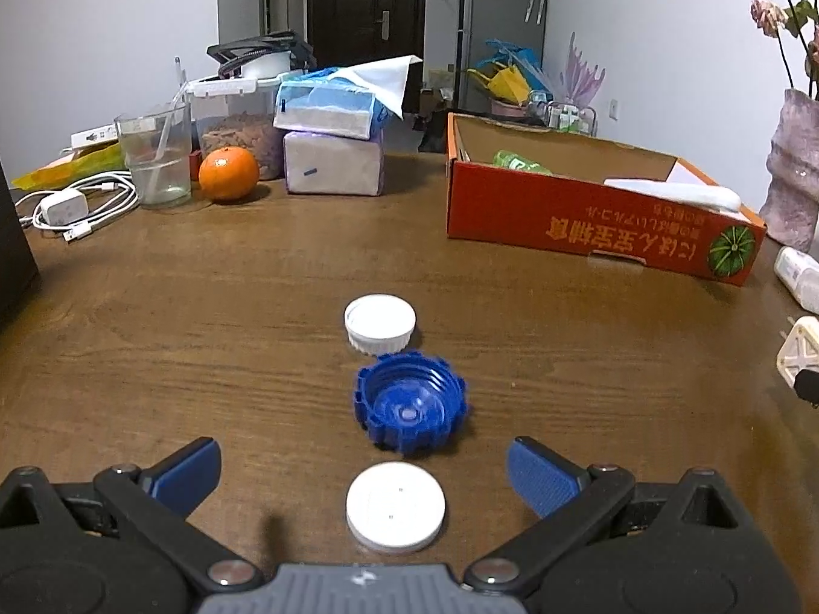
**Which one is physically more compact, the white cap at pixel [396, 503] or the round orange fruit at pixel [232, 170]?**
The white cap.

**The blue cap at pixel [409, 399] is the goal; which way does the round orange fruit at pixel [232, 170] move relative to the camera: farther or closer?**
Closer.

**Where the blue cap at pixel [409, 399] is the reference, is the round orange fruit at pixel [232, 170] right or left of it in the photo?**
Left.

